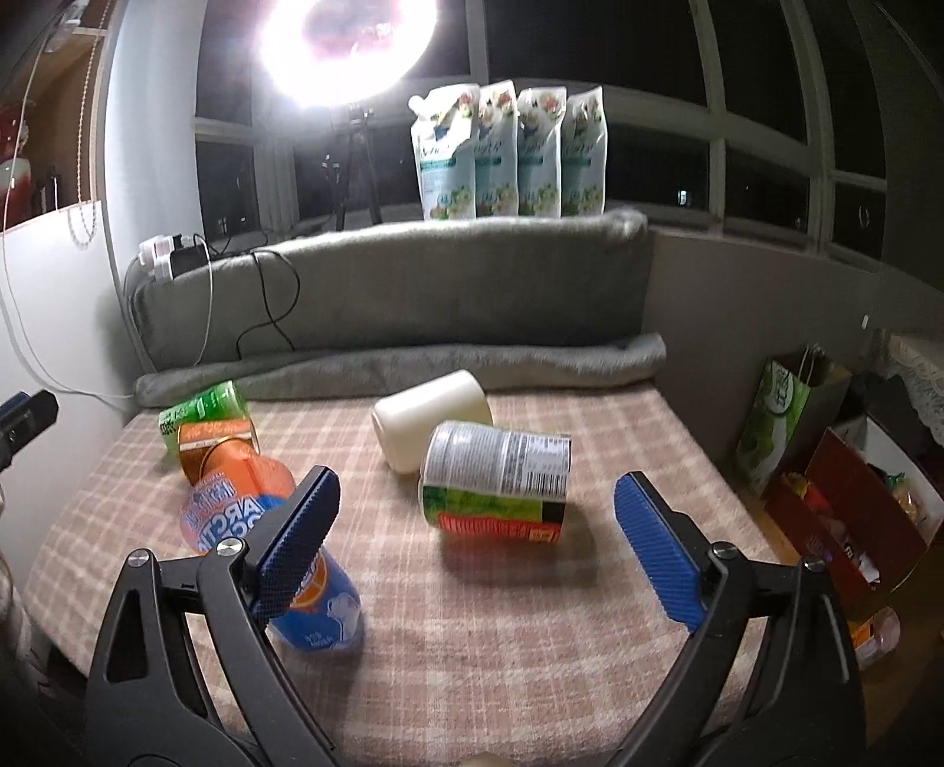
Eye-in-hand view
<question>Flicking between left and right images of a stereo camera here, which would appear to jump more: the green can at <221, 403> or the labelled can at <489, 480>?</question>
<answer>The labelled can</answer>
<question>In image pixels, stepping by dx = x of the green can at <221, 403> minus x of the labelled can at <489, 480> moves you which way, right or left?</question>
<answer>Left</answer>
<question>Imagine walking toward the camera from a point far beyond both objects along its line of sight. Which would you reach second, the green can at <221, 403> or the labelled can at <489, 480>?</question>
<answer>The labelled can</answer>
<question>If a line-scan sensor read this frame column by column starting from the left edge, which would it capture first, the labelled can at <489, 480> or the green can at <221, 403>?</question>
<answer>The green can</answer>
